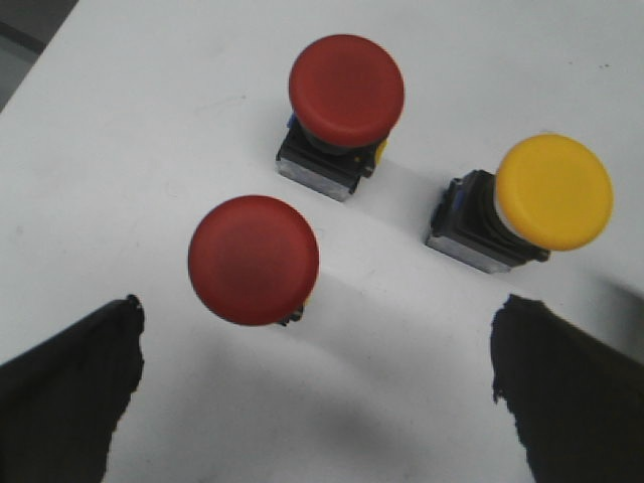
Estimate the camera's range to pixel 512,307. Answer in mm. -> 99 millimetres
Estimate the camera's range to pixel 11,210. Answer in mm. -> 212 millimetres
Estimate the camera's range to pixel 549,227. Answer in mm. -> 156 millimetres
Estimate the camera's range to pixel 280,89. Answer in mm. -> 238 millimetres
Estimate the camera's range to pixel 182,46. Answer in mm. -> 237 millimetres
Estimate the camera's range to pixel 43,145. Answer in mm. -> 219 millimetres
